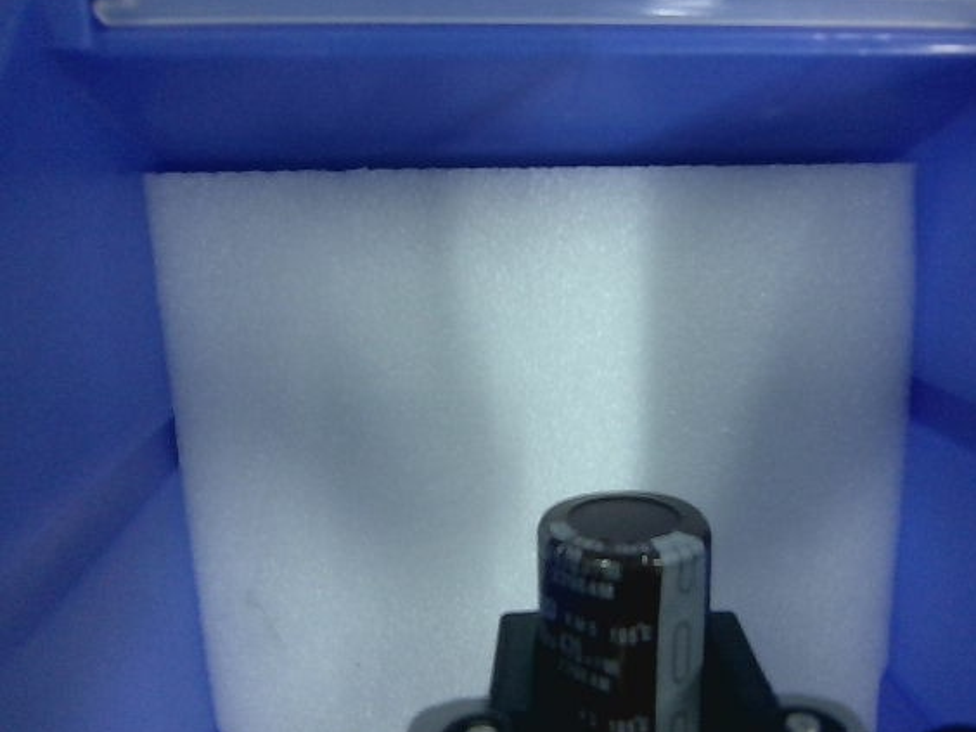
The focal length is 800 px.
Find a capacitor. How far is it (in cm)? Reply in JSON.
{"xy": [625, 556], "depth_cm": 13.3}
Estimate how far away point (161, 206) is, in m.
0.192
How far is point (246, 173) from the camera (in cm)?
19.4
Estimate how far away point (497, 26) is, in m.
0.154
